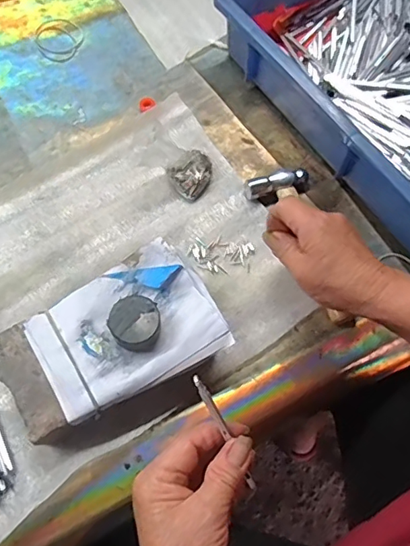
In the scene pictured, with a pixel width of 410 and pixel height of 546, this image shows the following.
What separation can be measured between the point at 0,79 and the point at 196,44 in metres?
0.217

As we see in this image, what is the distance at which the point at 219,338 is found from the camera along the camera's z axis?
397 mm

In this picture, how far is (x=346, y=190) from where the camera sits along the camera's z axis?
496 mm

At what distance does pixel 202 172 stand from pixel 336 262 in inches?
6.92

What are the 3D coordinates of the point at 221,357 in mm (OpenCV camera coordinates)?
(14, 71, 428)

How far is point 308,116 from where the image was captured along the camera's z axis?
0.499 metres

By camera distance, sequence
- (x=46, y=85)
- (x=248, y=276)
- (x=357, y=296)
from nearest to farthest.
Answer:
(x=357, y=296) → (x=248, y=276) → (x=46, y=85)

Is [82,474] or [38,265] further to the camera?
[38,265]

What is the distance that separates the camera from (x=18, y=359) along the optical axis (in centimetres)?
38.1

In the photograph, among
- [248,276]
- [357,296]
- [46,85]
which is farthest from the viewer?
[46,85]

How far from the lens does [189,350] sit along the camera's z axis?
1.295 feet

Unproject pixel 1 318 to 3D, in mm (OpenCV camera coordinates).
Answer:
(-174, 38, 428)

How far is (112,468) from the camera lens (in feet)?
1.293

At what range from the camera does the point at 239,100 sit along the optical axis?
543 millimetres

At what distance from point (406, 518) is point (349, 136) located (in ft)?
0.961

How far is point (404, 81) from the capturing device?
1.696ft

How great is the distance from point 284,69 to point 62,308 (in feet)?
0.941

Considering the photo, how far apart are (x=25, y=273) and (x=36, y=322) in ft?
0.215

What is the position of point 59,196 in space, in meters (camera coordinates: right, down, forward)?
(-0.137, -0.071, 0.471)

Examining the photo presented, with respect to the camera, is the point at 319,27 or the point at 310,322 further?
the point at 319,27

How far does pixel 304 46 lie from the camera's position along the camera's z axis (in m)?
0.553

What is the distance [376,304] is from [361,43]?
32.7 cm

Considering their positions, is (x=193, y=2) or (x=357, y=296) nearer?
(x=357, y=296)
